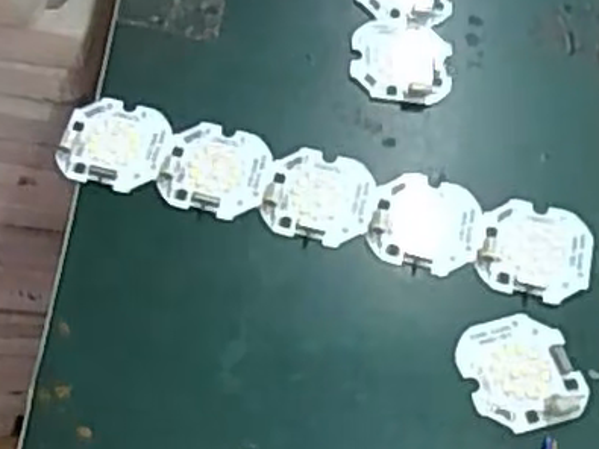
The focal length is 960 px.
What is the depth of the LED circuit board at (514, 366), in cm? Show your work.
Opposite edges: (497, 318), (546, 428)
Actual size ≈ 4.9 cm
Apparent size = √((546 − 497)² + (428 − 318)²) = 120 px
Depth = focal length × actual size / apparent size = 960 × 4.9 / 120 = 39.2 cm
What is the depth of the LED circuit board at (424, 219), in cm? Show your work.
Opposite edges: (372, 214), (479, 242)
Actual size ≈ 4.9 cm
Apparent size = √((479 − 372)² + (242 − 214)²) = 111 px
Depth = focal length × actual size / apparent size = 960 × 4.9 / 111 = 42.4 cm
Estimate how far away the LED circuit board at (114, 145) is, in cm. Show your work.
Opposite edges: (62, 133), (164, 158)
Actual size ≈ 4.8 cm
Apparent size = √((164 − 62)² + (158 − 133)²) = 105 px
Depth = focal length × actual size / apparent size = 960 × 4.8 / 105 = 43.9 cm
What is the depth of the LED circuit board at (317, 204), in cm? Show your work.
Opposite edges: (268, 184), (373, 211)
Actual size ≈ 4.8 cm
Apparent size = √((373 − 268)² + (211 − 184)²) = 108 px
Depth = focal length × actual size / apparent size = 960 × 4.8 / 108 = 42.7 cm
